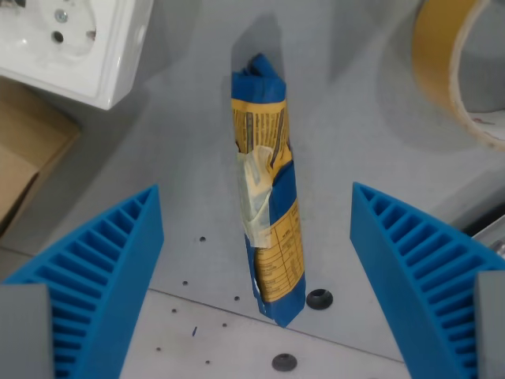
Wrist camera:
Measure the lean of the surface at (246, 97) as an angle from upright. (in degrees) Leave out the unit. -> 38
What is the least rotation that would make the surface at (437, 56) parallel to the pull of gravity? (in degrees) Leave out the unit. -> 1
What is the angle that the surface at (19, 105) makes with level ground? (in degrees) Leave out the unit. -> 88
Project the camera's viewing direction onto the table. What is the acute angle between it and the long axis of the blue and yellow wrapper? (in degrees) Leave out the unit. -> 4
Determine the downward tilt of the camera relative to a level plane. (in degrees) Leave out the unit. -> 64
